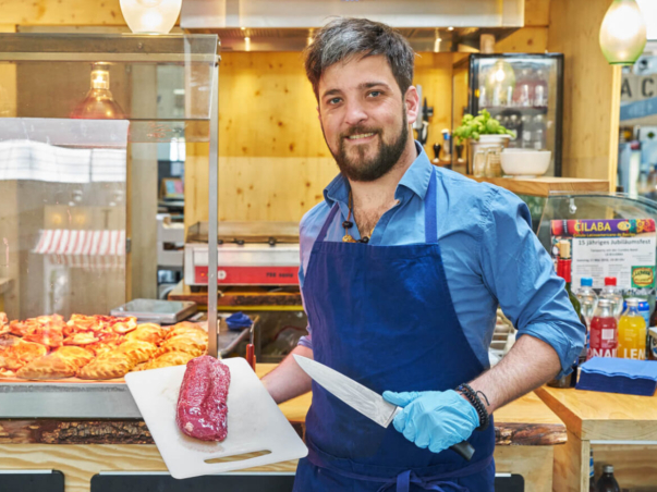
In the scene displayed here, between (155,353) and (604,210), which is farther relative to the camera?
(604,210)

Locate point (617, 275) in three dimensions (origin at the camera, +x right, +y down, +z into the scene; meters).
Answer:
(1.00, 0.10, 2.54)

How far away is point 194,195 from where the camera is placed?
522cm

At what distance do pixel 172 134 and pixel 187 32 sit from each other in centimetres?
269

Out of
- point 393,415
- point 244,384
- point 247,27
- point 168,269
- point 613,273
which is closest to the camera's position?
point 393,415

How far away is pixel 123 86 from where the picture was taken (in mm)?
1855

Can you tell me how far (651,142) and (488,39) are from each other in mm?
10557

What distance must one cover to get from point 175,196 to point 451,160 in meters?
6.17

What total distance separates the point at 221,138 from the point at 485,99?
188 centimetres

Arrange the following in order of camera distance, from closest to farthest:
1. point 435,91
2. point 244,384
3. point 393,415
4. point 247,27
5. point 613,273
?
point 393,415
point 244,384
point 613,273
point 247,27
point 435,91

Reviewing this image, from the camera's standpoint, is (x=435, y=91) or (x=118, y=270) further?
(x=435, y=91)

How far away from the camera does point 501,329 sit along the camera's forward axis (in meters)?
2.49

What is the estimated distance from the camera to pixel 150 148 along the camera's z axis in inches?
259

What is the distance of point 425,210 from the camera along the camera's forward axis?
1598 millimetres

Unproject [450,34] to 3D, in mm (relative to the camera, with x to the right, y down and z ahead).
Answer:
(714, -1241, 4280)

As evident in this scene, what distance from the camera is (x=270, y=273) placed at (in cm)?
451

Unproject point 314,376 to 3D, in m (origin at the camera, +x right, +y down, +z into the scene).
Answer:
(-0.03, 0.25, 1.42)

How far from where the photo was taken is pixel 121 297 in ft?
7.02

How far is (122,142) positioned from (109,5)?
3.58 meters

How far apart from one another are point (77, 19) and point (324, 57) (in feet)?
13.5

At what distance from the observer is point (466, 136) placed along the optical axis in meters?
3.82

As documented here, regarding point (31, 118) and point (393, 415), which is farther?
point (31, 118)

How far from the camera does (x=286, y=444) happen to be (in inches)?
63.9
